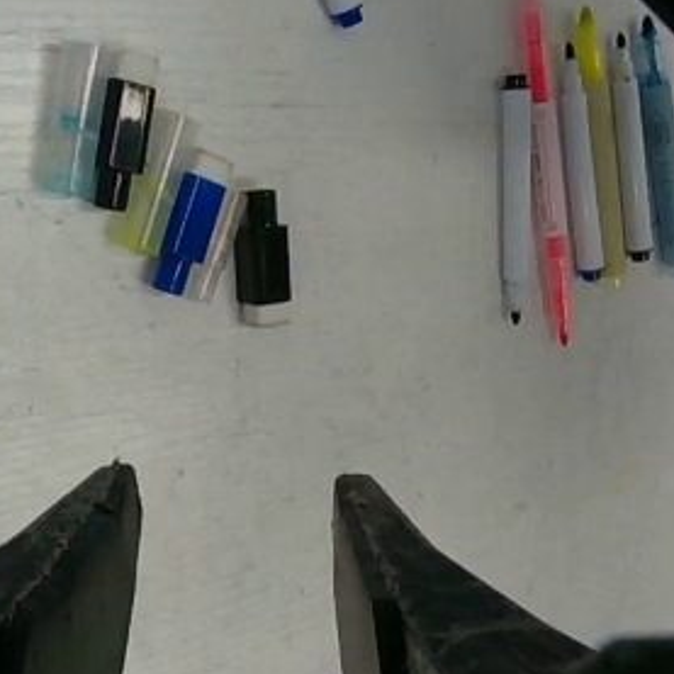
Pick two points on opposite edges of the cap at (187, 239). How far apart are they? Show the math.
Actual span ≈ 4.0 cm
Opposite edges: (171, 294), (213, 156)
Span in pixels = √((213 - 171)² + (294 - 156)²) = 144 px
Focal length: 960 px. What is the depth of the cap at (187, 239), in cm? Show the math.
Depth = focal length · actual span / span in pixels = 960 · 4.0 / 144 = 26.7 cm
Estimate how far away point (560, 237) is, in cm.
35.2
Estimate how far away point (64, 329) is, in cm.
26.2
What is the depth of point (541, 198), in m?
0.35
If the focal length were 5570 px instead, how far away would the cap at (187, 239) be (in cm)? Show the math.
Depth = focal length · actual span / span in pixels = 5570 · 4.0 / 144 = 154.7 cm
